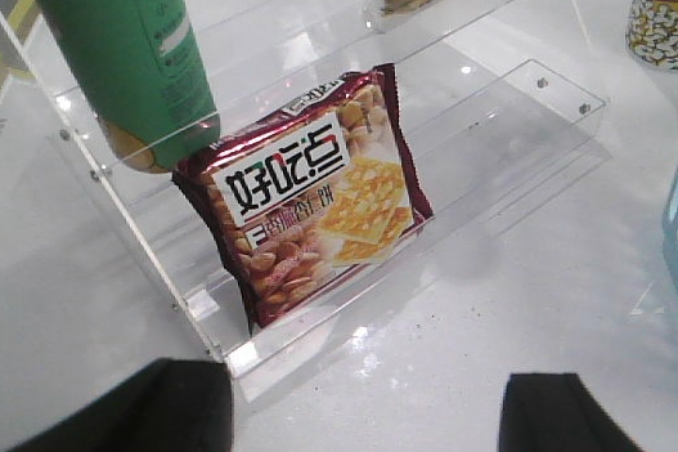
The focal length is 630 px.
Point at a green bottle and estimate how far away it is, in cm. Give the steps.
Location: (124, 35)
Edge pixels: (82, 85), (192, 30)
Size in the image = √((192 − 82)² + (85 − 30)²) = 123 px
True size ≈ 6.3 cm
Depth = focal length × true size / size in the image = 630 × 6.3 / 123 = 32.3 cm
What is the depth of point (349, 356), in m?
0.406
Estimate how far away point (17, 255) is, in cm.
47.1
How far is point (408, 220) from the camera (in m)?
0.433
